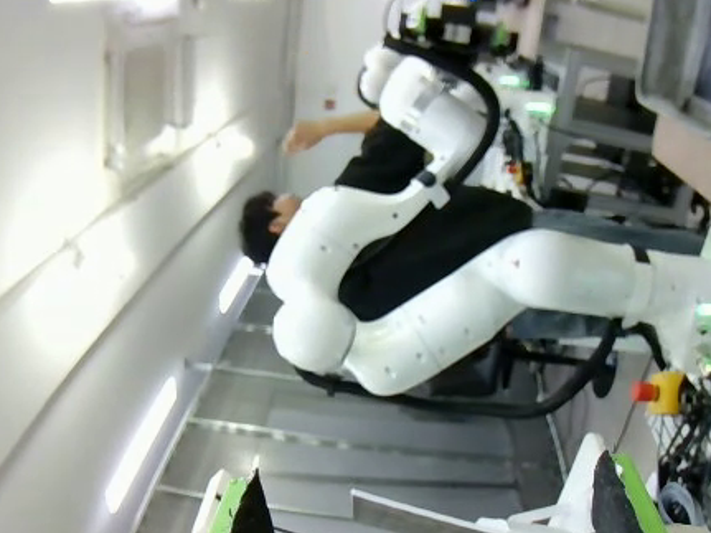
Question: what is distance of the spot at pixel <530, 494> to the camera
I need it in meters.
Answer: approximately 3.92 m

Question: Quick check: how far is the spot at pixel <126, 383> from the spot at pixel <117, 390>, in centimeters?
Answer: approximately 10 cm

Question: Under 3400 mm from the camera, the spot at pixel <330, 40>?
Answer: no

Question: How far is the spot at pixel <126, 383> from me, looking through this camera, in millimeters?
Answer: approximately 3099 mm

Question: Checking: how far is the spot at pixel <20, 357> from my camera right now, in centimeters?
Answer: approximately 211 cm

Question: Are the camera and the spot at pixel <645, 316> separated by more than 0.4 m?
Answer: yes

